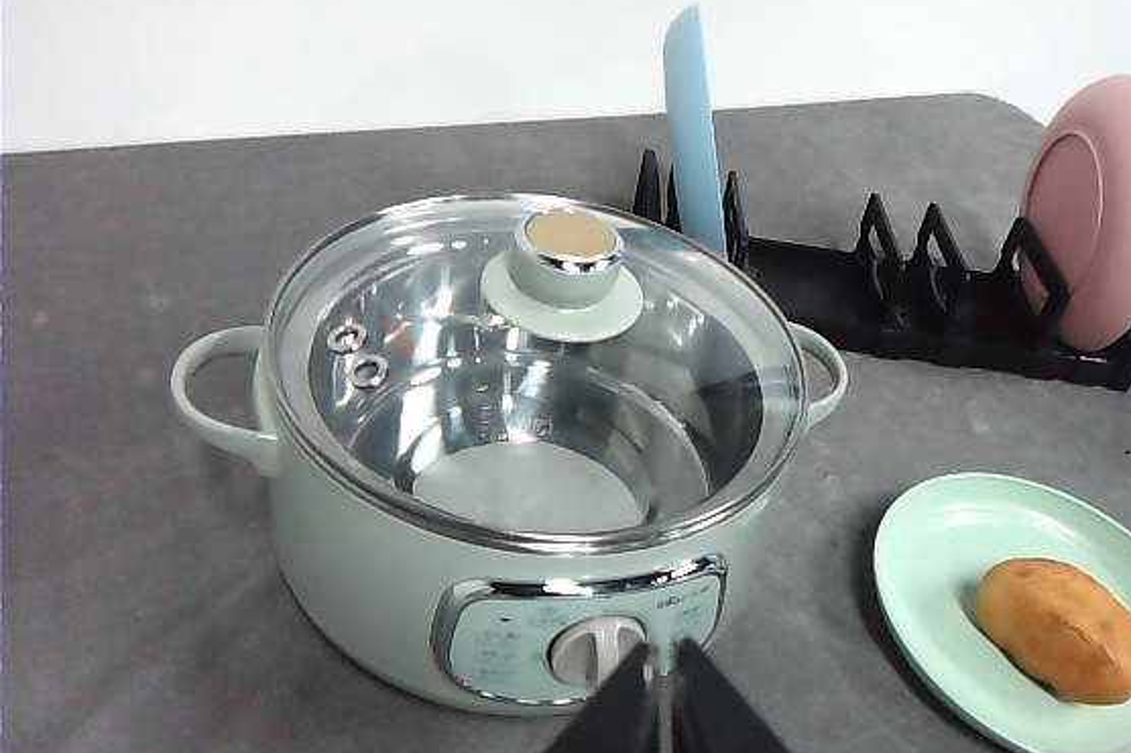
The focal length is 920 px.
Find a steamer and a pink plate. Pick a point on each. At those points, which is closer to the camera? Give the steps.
Steamer: pixel (409, 548), depth ≈ 34.3 cm
Pink plate: pixel (1103, 210), depth ≈ 64.2 cm
Depths: 34.3 < 64.2
Closer: steamer
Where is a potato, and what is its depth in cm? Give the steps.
Pixel: (1062, 631)
Edges: (1025, 672), (1106, 586)
Size in pixels = √((1106 − 1025)² + (672 − 586)²) = 118 px
Real size ≈ 6.4 cm
Distance from the camera = focal length × real size / size in pixels = 920 × 6.4 / 118 = 49.9 cm
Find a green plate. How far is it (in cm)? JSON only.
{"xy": [957, 570], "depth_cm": 56.8}
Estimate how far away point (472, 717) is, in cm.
43.4
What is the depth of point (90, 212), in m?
0.651
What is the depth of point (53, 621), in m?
0.428
